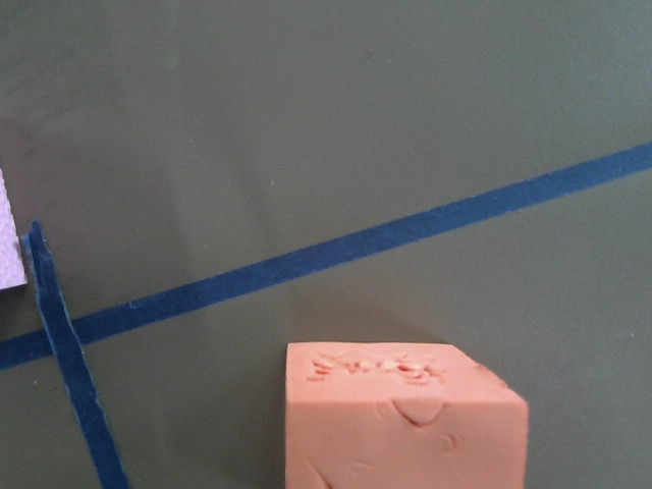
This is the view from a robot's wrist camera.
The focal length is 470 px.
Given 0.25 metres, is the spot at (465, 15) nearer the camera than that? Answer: Yep
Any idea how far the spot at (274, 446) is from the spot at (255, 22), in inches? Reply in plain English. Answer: The Euclidean distance from the spot at (274, 446) to the spot at (255, 22) measures 6.0 inches.
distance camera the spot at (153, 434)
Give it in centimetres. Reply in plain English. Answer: Relative to the camera, the spot at (153, 434) sits at a depth of 16.9 centimetres.
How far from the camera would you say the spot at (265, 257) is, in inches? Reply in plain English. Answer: From the lens, the spot at (265, 257) is about 6.7 inches away.
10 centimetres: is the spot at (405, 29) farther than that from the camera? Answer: Yep
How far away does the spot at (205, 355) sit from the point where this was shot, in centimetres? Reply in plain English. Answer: The spot at (205, 355) lies at roughly 16.9 centimetres from the camera.
